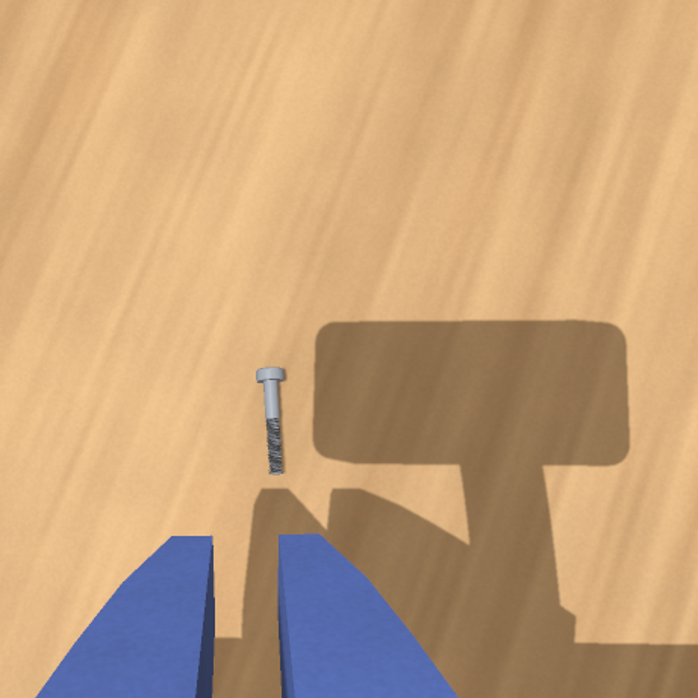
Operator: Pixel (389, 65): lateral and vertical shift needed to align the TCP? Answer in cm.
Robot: 3 cm to the right; 7 cm up
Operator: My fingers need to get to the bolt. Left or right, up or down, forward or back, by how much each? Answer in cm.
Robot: 1 cm to the right; 0 cm up; 5 cm forward
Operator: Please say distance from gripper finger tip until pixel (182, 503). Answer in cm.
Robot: roughly 5 cm
